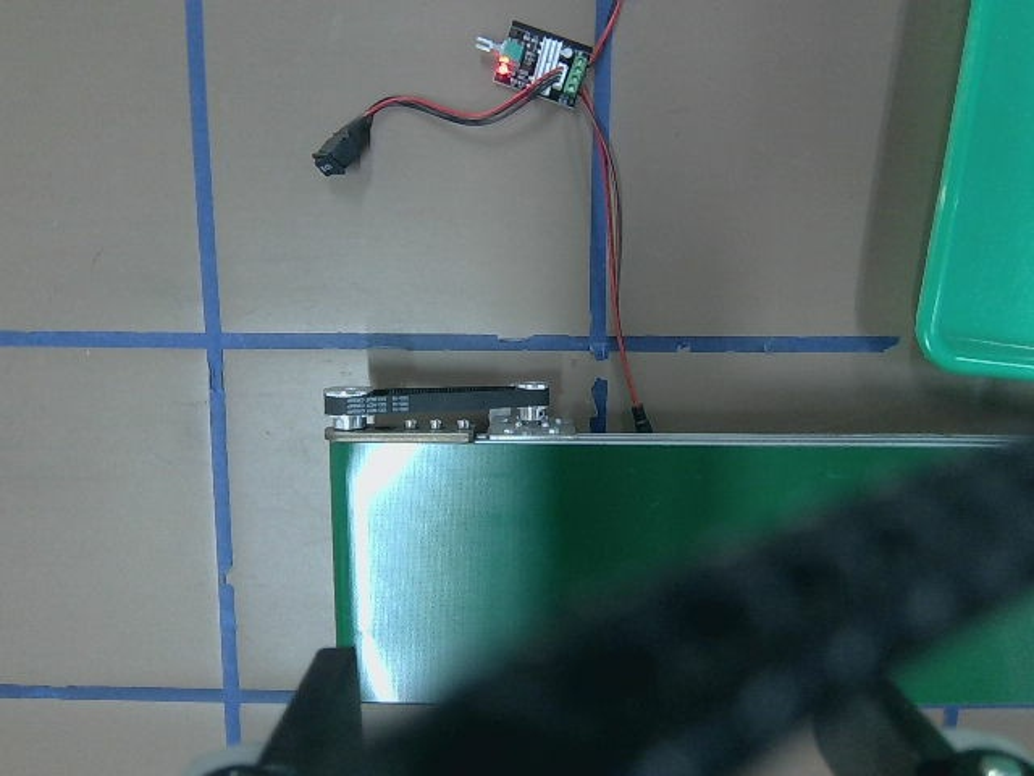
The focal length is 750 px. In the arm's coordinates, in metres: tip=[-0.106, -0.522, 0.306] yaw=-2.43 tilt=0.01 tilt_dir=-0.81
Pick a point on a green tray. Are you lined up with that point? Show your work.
Green tray: at (975, 322)
Where the gripper would land: (548, 451)
Gap right in the picture ~ 0.264 m
Gap up in the picture ~ 0.061 m
Picture right, in the arm's axes = (cos(yaw), sin(yaw)) = (cos(-2.43), sin(-2.43)) = (-0.757, -0.653)
Picture up, in the arm's axes = (-sin(yaw), cos(yaw)) = (0.653, -0.757)
Move = gap right * picture right + gap up * picture up = 0.264 * (-0.757, -0.653) + 0.061 * (0.653, -0.757) = (-0.160, -0.219) m
New position = tip + move = (-0.106, -0.522) + (-0.160, -0.219) = (-0.266, -0.741) m
Distance to move = sqrt((-0.160)**2 + (-0.219)**2) = 0.271 m
Lined up (within 0.02 m)? 0.271 >= 0.02, so no
